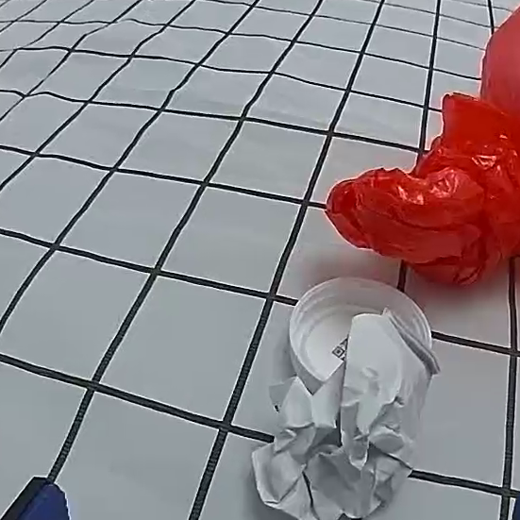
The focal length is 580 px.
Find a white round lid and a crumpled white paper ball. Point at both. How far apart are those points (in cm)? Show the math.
White round lid: at (356, 324), depth ≈ 13.3 cm
Crumpled white paper ball: at (339, 440), depth ≈ 12.7 cm
Difference in the image plane ≈ 2.6 cm
Depth difference = 13.3 − 12.7 = 0.6 cm
Distance = √(difference in the image plane² + depth difference²) = √(2.6² + 0.6²) = 2.7 cm
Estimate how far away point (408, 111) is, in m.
0.258
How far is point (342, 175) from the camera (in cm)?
22.2
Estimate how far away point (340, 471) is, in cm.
12.6
